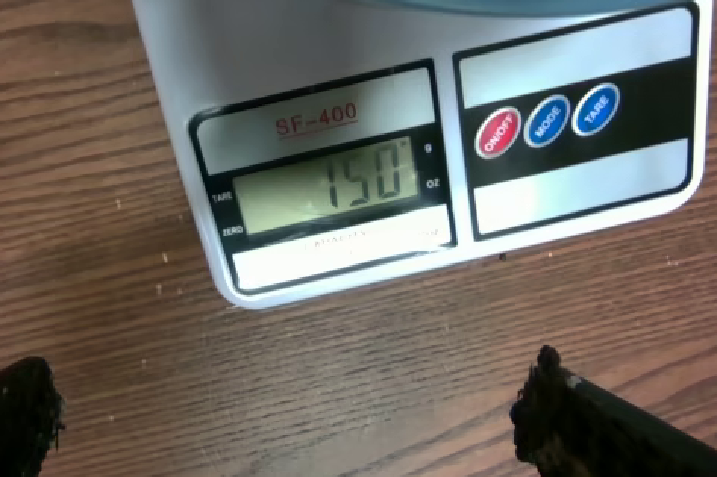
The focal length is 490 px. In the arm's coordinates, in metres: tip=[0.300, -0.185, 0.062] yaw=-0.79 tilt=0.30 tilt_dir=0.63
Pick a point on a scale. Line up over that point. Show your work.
Scale: at (407, 143)
Spot straight below the gripper: (287, 295)
Offset right in the picture ~ 0.034 m
Offset up in the picture ~ 0.046 m
Picture right, in the arm's axes = (cos(yaw), sin(yaw)) = (cos(-0.79), sin(-0.79)) = (0.704, -0.710)
Picture up, in the arm's axes = (-sin(yaw), cos(yaw)) = (0.710, 0.704)
Move = offset right * picture right + offset up * picture up = 0.034 * (0.704, -0.710) + 0.046 * (0.710, 0.704) = (0.057, 0.008) m
Target = tip + move = (0.300, -0.185) + (0.057, 0.008) = (0.357, -0.177) m
Distance to move = sqrt(0.057**2 + 0.008**2) = 0.058 m
Lined up before the move (within 0.02 m)? 0.058 >= 0.02, so no
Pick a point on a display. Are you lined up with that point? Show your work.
Display: at (360, 179)
Spot straight below the gripper: (287, 295)
Offset right in the picture ~ 0.021 m
Offset up in the picture ~ 0.035 m
Picture right, in the arm's axes = (cos(yaw), sin(yaw)) = (cos(-0.79), sin(-0.79)) = (0.704, -0.710)
Picture up, in the arm's axes = (-sin(yaw), cos(yaw)) = (0.710, 0.704)
Move = offset right * picture right + offset up * picture up = 0.021 * (0.704, -0.710) + 0.035 * (0.710, 0.704) = (0.040, 0.010) m
Target = tip + move = (0.300, -0.185) + (0.040, 0.010) = (0.340, -0.175) m
Distance to move = sqrt(0.040**2 + 0.010**2) = 0.041 m
Lined up (within 0.02 m)? 0.041 >= 0.02, so no
